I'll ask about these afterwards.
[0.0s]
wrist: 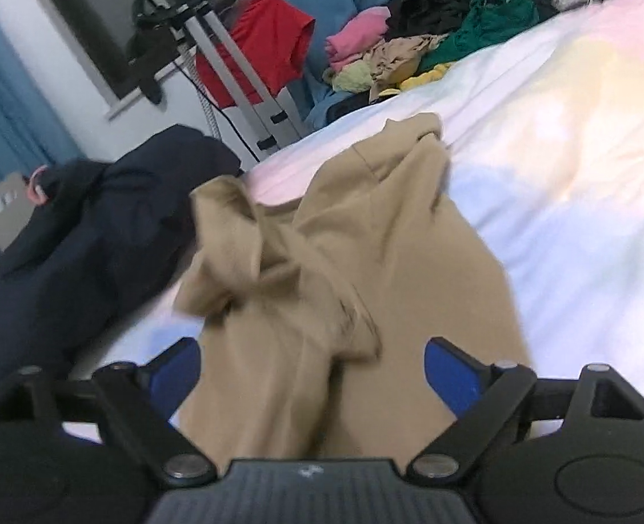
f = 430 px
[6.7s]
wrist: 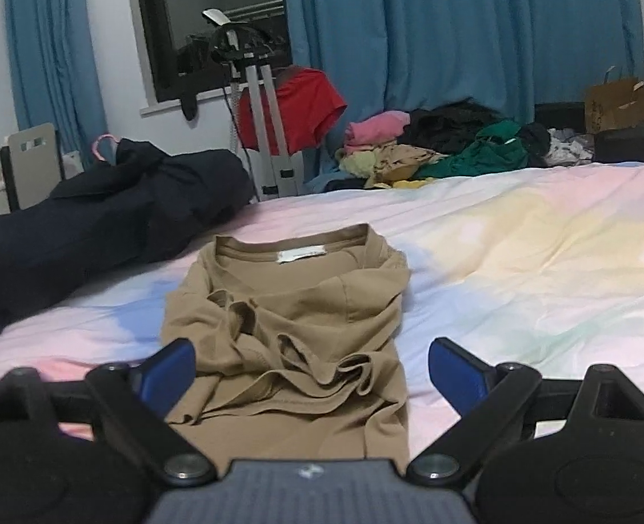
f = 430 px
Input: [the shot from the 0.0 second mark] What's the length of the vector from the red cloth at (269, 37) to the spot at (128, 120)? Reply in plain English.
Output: The straight-line distance between the red cloth at (269, 37) and the spot at (128, 120) is 3.4 feet.
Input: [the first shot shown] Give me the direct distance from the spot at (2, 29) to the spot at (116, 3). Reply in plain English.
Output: The spot at (2, 29) and the spot at (116, 3) are 2.1 feet apart.
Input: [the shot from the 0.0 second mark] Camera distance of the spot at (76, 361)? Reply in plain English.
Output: Judging by eye, the spot at (76, 361) is 1.4 feet from the camera.
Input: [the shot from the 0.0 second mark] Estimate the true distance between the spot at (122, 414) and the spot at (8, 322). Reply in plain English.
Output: The spot at (122, 414) and the spot at (8, 322) are 1.3 feet apart.
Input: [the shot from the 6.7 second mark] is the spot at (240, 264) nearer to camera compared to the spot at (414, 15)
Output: yes
